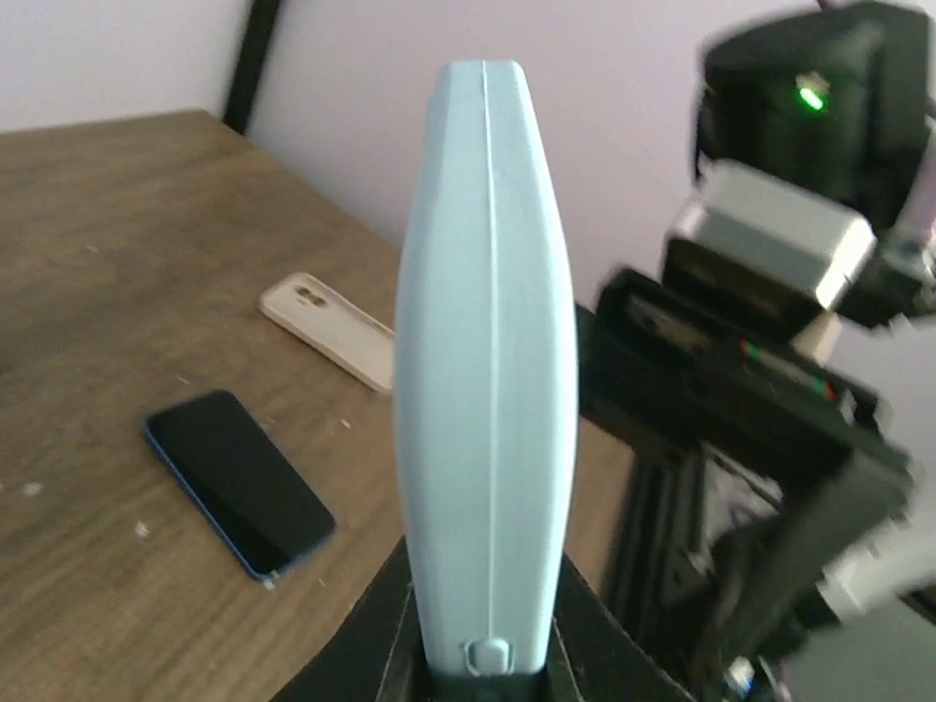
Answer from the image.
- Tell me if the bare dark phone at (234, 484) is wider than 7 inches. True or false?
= False.
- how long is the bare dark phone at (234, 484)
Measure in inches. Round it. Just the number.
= 6
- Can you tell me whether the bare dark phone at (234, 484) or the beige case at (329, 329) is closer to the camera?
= bare dark phone
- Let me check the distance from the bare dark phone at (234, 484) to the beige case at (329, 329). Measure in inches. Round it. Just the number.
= 8
